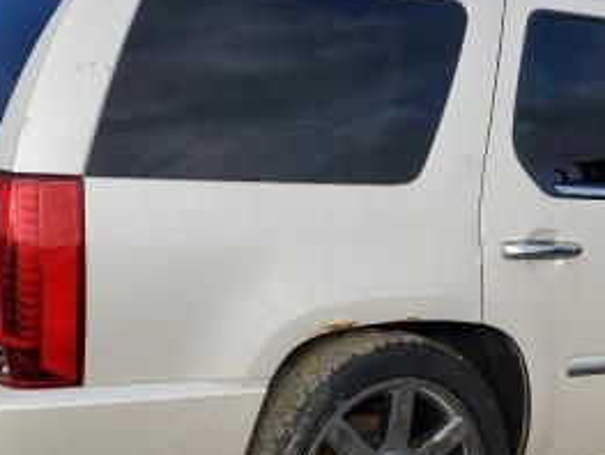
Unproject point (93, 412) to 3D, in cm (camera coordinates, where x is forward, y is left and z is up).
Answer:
(271, 47, -42)

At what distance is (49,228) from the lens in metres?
2.68

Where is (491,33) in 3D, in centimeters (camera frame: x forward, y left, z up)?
(330, -54, 55)

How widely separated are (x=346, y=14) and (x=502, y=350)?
1.03 meters

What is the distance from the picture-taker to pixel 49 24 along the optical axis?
289 centimetres

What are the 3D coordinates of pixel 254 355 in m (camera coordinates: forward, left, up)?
(2.84, 0.11, -0.31)

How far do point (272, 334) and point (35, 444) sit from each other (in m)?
0.59

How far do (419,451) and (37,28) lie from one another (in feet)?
4.74

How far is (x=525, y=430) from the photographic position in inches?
131

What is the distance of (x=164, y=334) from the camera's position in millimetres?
2761

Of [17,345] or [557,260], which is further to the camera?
[557,260]

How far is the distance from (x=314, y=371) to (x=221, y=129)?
64 centimetres

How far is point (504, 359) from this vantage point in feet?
10.8

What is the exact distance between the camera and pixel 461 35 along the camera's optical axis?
3269 millimetres

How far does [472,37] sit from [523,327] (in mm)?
828

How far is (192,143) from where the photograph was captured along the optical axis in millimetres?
2850

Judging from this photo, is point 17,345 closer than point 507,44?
Yes

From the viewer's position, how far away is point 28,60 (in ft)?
9.45

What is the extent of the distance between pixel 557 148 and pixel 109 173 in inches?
52.3

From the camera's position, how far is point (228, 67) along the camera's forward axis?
9.70ft
